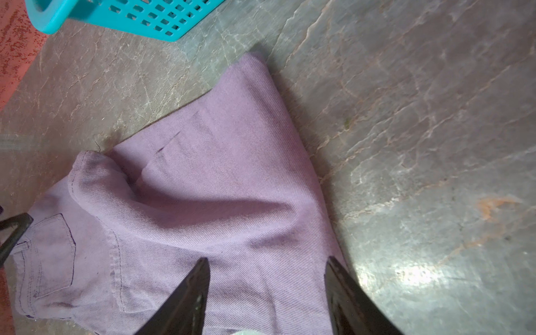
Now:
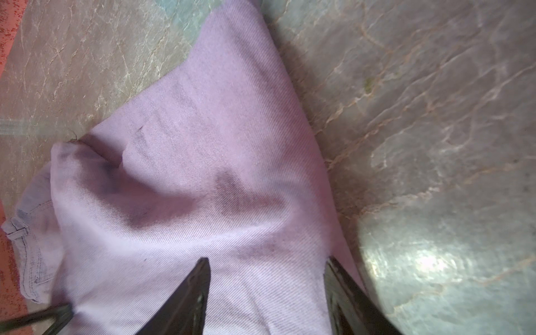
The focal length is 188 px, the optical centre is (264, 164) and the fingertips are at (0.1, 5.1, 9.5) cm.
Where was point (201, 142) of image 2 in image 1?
[216, 162]
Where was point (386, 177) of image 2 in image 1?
[362, 190]
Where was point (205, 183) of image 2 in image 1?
[220, 194]
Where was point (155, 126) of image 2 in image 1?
[175, 148]
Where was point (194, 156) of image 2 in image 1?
[209, 173]
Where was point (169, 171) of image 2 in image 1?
[186, 186]
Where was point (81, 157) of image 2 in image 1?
[109, 167]
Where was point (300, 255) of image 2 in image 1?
[304, 243]
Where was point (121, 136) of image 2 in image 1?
[141, 155]
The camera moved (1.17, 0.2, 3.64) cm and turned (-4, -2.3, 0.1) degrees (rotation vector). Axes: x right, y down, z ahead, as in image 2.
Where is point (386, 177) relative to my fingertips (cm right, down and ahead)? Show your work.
Same point in image 1: (362, 190)
Lens distortion: small
Without the rotation = (362, 190) rotated by (4, 2.3, -0.1) degrees = (371, 177)
Parallax in x = 371 - 386 = -15 px
Pixels from centre = 371 - 264 = 107 px
Depth = (focal length · move right - pixels from centre · move ahead) / parallax = (188 · 1.17 - 107 · 3.64) / (-15) = (219.96 - 389.48) / (-15) = -169.52 / (-15) = 11.3 cm
Right of the camera = (x - centre x) · depth / focal length = (386 - 264) · 11.3 / 188 = 7.3 cm
Down from the camera = (y - centre y) · depth / focal length = (177 - 164) · 11.3 / 188 = 0.8 cm
Offset = (right, down, depth) - fingertips = (7.3, 0.8, 11.3) - (0.1, 5.1, 9.5) = (7.2, -4.3, 1.8) cm
Is that point where the fingertips would close? no
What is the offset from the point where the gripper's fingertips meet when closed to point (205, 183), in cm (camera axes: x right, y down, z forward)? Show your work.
Same point in image 1: (220, 194)
Lens distortion: small
Without the rotation = (220, 194) rotated by (4, 2.3, -0.1) degrees = (228, 181)
Parallax in x = 228 - 205 = 23 px
Pixels from centre = 228 - 264 = -36 px
Depth = (focal length · move right - pixels from centre · move ahead) / parallax = (188 · 1.17 - (-36) · 3.64) / 23 = (219.96 - (-131.04)) / 23 = 351 / 23 = 15.3 cm
Right of the camera = (x - centre x) · depth / focal length = (205 - 264) · 15.3 / 188 = -4.8 cm
Down from the camera = (y - centre y) · depth / focal length = (183 - 164) · 15.3 / 188 = 1.5 cm
Offset = (right, down, depth) - fingertips = (-4.8, 1.5, 15.3) - (0.1, 5.1, 9.5) = (-4.9, -3.6, 5.8) cm
Is that point where the fingertips would close? no
